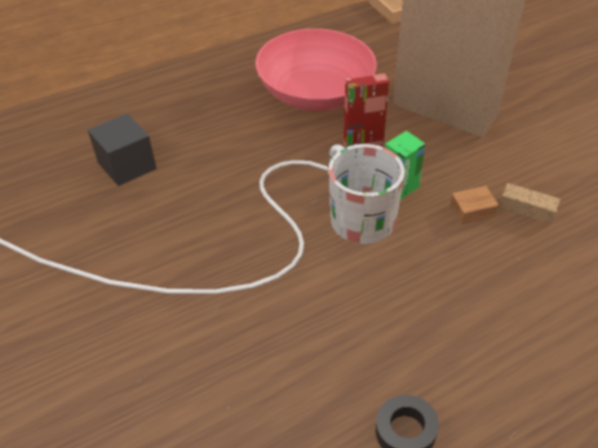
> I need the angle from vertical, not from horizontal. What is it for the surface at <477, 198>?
~90°.
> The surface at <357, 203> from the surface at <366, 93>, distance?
~5.7 in.
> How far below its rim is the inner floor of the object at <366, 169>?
~2.7 in.
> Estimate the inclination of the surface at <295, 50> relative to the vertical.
~37°.
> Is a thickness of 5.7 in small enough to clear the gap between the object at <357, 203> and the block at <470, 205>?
No.
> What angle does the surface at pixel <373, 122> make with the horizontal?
~90°.
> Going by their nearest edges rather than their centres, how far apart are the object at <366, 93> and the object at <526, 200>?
~6.2 in.
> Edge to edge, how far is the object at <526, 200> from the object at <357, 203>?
~4.9 in.
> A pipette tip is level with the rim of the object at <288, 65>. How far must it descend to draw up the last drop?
~1.7 in.
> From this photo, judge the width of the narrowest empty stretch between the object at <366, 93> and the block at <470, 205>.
~4.4 in.
